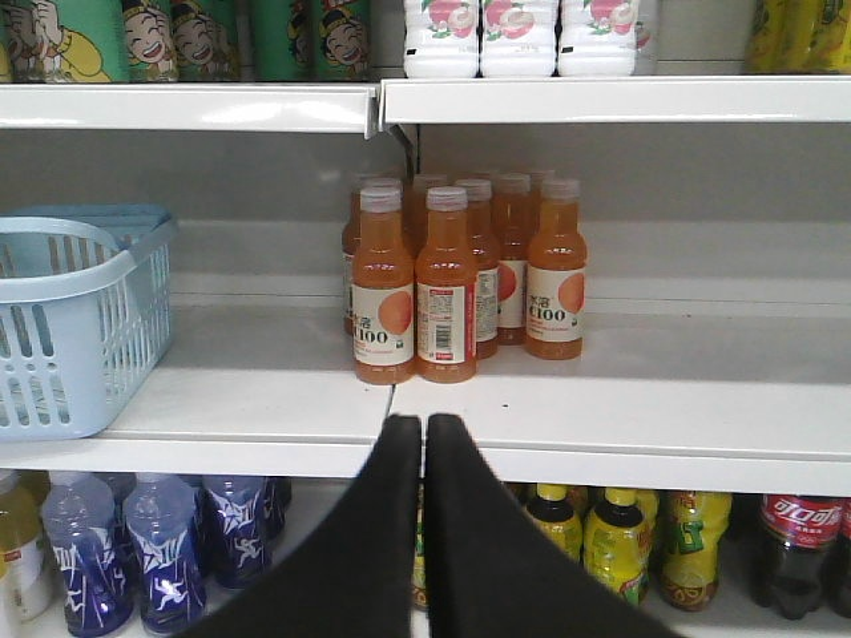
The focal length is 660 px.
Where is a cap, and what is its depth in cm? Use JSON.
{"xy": [444, 198], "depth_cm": 63.1}
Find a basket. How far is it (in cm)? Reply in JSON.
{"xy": [113, 251], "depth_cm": 56.5}
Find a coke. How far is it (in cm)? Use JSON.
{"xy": [799, 528], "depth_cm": 71.7}
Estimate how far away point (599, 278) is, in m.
0.870
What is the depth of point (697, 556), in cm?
74.2
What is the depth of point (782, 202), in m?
0.816
